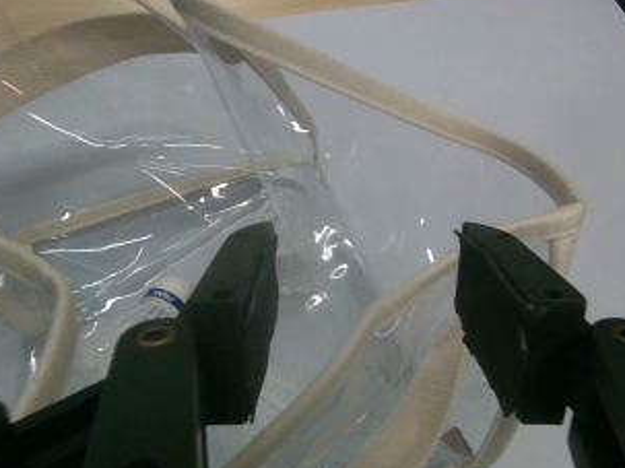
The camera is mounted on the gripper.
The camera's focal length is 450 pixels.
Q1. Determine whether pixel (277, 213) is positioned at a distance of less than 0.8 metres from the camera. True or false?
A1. true

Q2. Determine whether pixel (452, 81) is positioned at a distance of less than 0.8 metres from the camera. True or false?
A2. true

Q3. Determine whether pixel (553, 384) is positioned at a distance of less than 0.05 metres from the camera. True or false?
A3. false

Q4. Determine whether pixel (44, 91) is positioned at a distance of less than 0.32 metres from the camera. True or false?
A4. true

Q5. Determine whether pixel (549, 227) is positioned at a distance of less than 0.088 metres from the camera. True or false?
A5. false

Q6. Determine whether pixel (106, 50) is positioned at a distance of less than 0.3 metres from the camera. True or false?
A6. true

